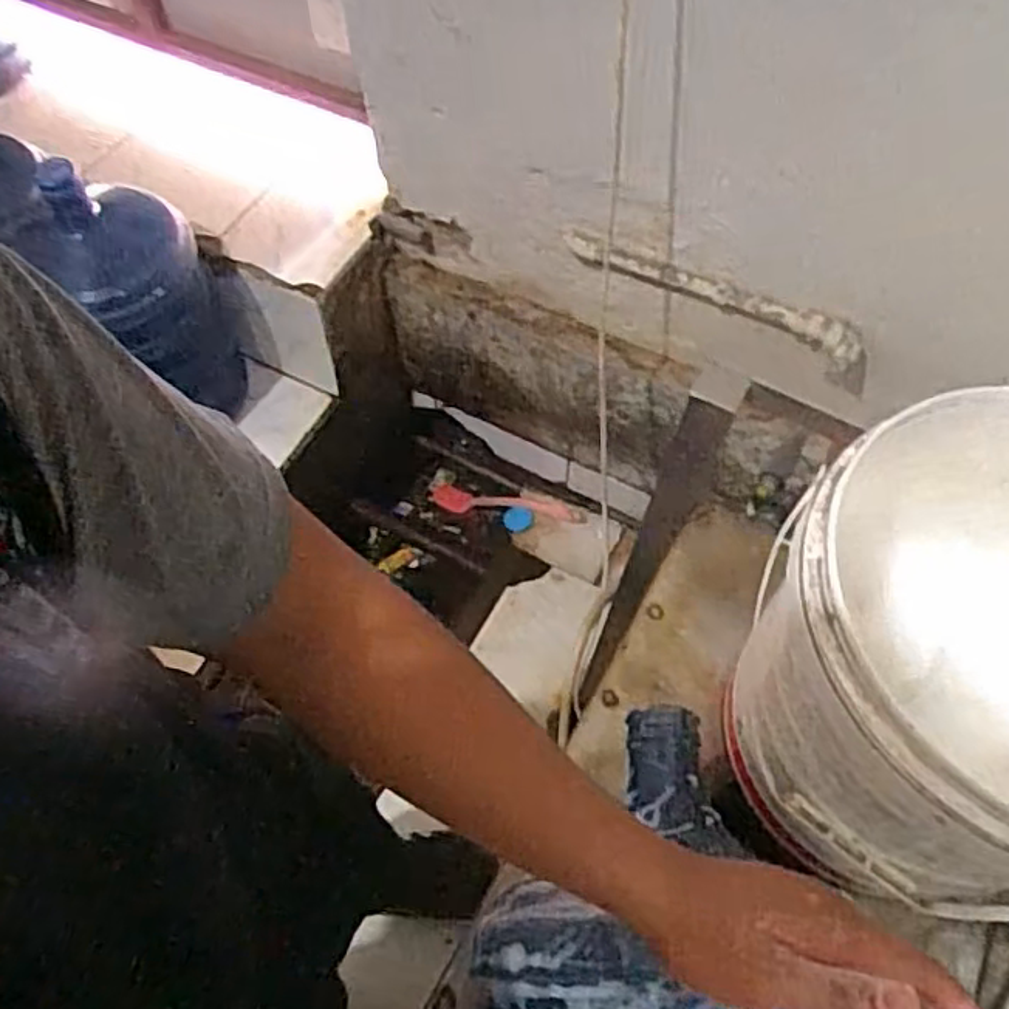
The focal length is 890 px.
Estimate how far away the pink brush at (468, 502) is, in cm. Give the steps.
Edge pixels: (429, 497), (583, 513)
Actual span parallel to the image plane ≈ 32.1 cm
Span in pixels = √((583 - 429)² + (513 - 497)²) = 155 px
Depth = focal length · actual span / span in pixels = 890 · 32.1 / 155 = 184.3 cm
